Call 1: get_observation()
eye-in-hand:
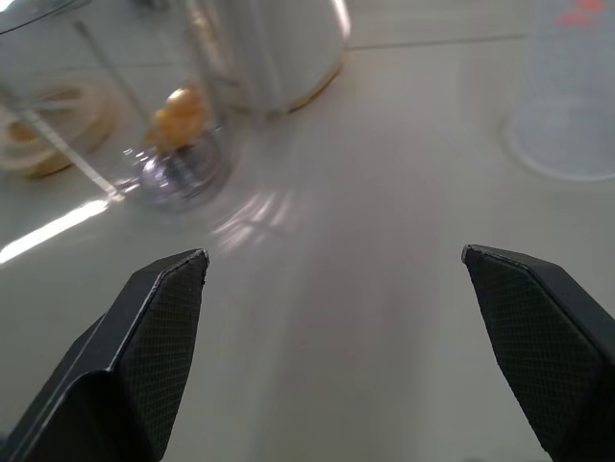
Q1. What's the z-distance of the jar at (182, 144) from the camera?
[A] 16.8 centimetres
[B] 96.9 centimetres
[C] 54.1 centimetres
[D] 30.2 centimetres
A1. [D] 30.2 centimetres

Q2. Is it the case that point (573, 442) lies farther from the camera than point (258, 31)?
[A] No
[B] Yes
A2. [A] No

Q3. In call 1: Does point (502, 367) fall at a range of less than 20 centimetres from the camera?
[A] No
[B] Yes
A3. [B] Yes

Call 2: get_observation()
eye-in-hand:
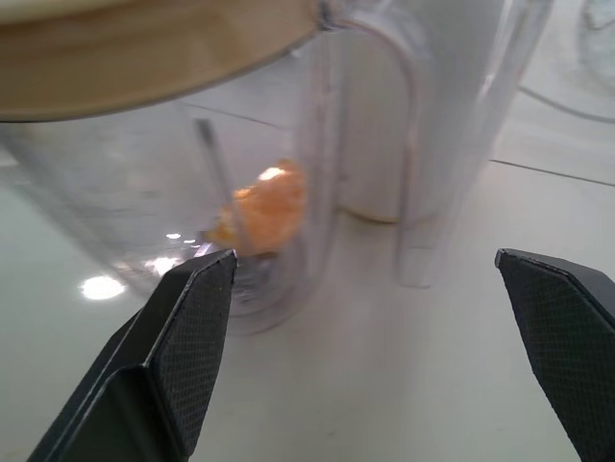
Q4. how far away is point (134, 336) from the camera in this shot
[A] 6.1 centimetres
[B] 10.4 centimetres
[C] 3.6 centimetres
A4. [A] 6.1 centimetres

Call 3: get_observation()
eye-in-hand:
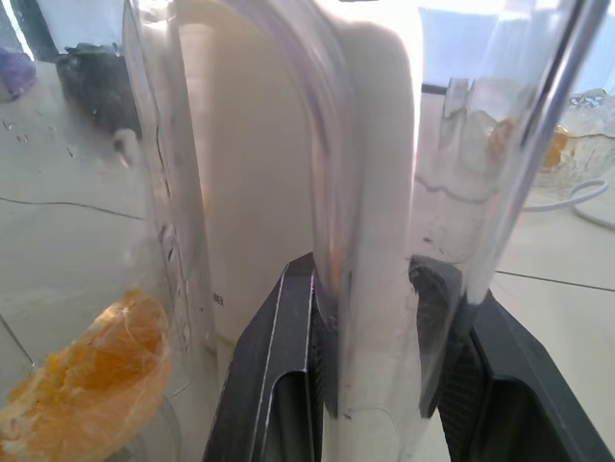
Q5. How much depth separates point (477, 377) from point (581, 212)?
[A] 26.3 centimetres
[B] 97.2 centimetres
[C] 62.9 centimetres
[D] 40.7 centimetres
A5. [A] 26.3 centimetres

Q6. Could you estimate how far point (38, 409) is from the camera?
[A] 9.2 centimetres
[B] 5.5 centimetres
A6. [A] 9.2 centimetres

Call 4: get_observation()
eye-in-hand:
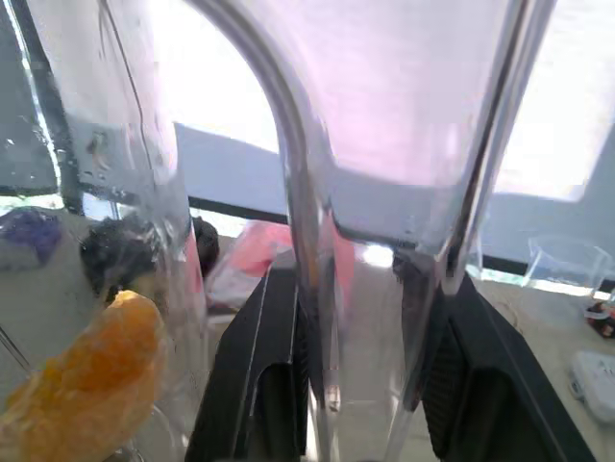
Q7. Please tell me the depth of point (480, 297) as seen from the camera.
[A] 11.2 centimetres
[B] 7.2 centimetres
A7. [B] 7.2 centimetres

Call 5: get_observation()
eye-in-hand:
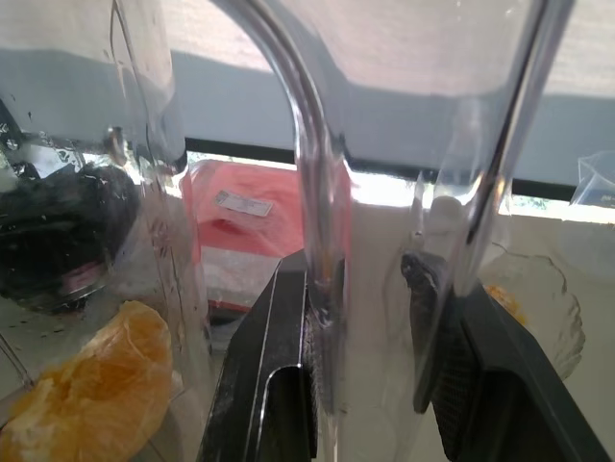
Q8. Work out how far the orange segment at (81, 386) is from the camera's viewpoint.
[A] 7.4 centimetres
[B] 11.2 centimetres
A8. [B] 11.2 centimetres

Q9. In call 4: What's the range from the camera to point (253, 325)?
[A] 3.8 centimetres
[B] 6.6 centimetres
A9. [B] 6.6 centimetres

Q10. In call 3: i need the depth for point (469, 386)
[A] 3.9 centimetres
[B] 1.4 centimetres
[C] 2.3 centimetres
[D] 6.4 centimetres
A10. [D] 6.4 centimetres

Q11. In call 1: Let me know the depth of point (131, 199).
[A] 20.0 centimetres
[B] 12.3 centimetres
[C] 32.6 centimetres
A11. [C] 32.6 centimetres

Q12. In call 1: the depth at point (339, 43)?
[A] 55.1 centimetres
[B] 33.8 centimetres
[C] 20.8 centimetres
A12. [B] 33.8 centimetres

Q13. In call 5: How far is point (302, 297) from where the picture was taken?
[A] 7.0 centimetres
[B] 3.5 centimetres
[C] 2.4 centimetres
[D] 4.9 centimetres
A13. [A] 7.0 centimetres

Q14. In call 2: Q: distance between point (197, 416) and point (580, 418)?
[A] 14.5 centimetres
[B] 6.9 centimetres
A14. [B] 6.9 centimetres

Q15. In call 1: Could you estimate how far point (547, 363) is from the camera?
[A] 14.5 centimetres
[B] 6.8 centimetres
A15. [B] 6.8 centimetres

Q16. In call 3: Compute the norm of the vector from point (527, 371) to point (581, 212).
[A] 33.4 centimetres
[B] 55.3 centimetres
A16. [A] 33.4 centimetres

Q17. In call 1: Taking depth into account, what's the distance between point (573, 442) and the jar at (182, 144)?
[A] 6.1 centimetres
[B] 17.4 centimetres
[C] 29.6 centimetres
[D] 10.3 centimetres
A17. [C] 29.6 centimetres

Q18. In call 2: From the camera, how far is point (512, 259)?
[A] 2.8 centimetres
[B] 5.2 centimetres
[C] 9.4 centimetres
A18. [C] 9.4 centimetres

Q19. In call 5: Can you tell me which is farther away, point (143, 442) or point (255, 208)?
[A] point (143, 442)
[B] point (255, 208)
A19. [B] point (255, 208)

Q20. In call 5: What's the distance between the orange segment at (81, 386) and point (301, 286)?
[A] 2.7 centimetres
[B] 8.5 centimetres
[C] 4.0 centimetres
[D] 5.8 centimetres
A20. [B] 8.5 centimetres

